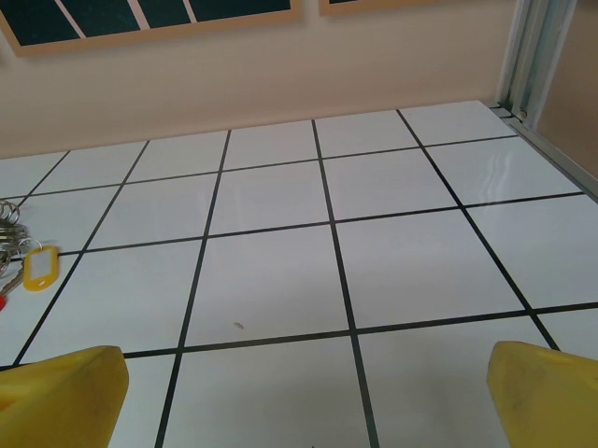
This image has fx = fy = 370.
How far is point (149, 51) from where the picture was taken, in millimetres? Roughly is fine. Number only. 422
how much farther is the yellow tag located at (40, 267) compared to point (401, 359)
[millimetres] Roughly is fine. Number only. 89
Where along the depth axis is point (287, 280), counting from the camera, in millimetres? Roughly is fine. Number only. 244
Depth reading at point (403, 113), in millimetres? Roughly is fine. Number only. 423
So how far away from us is point (237, 382) in this picture, in millimetres? Roughly is fine. Number only. 192
What's the camera depth reading for point (49, 292), in millimetres? Roughly is fine. Number only. 260
camera to point (361, 302) distance pls
[millimetres] Roughly is fine. Number only. 223
